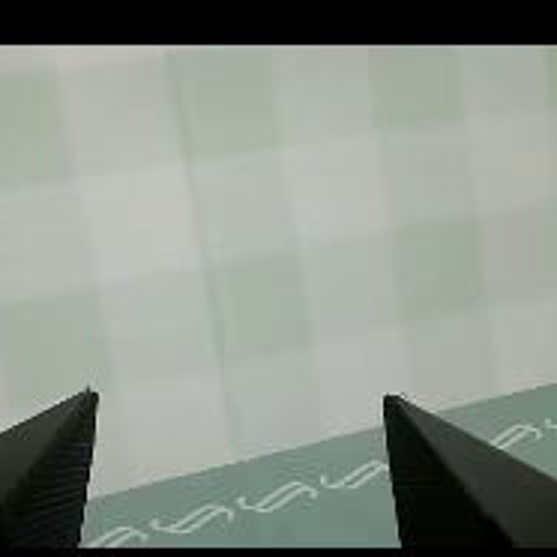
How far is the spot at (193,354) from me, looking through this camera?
Maybe 27.7 cm.
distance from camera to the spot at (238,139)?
About 27.9 cm.
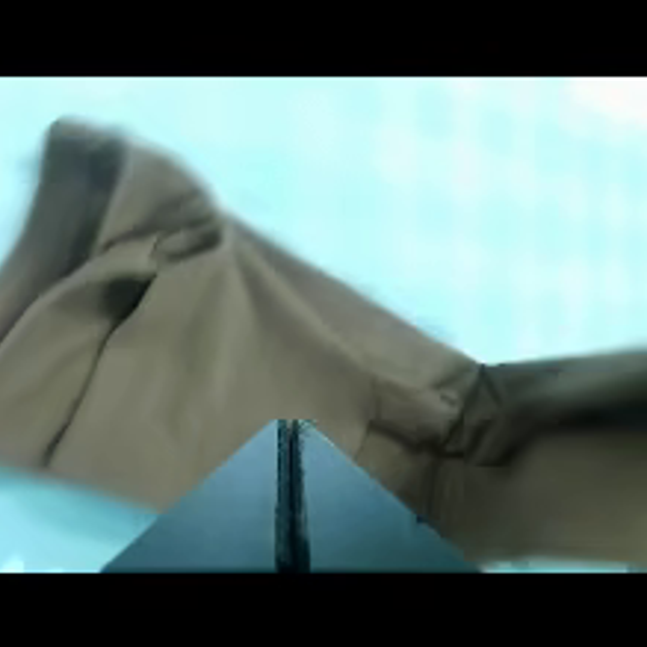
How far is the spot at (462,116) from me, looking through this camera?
Maybe 58.3 cm.
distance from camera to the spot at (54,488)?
About 35.3 cm.
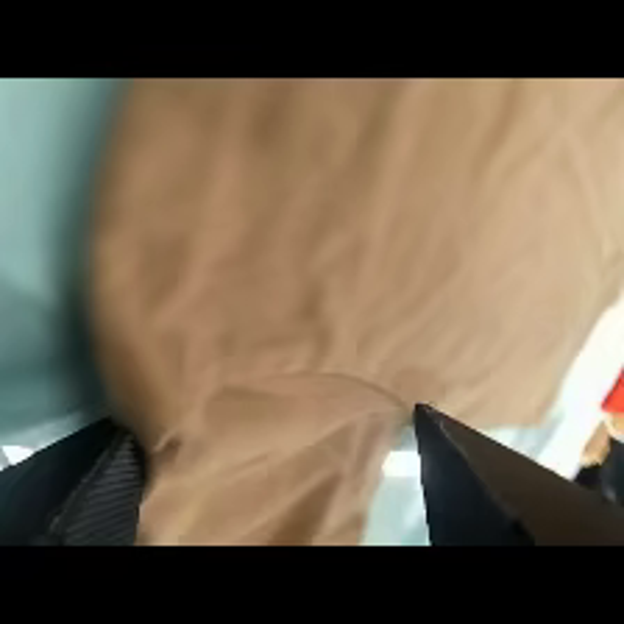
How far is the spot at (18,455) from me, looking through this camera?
Maybe 15.2 cm.
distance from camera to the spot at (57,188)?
About 12.8 cm.
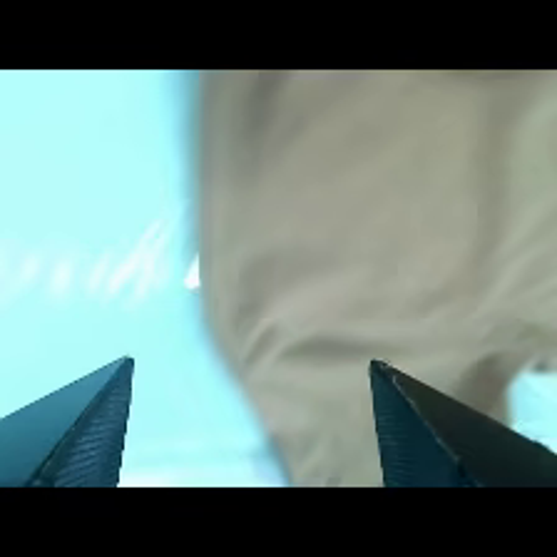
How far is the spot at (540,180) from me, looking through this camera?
Maybe 28.6 cm.
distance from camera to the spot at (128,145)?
About 19.7 cm.
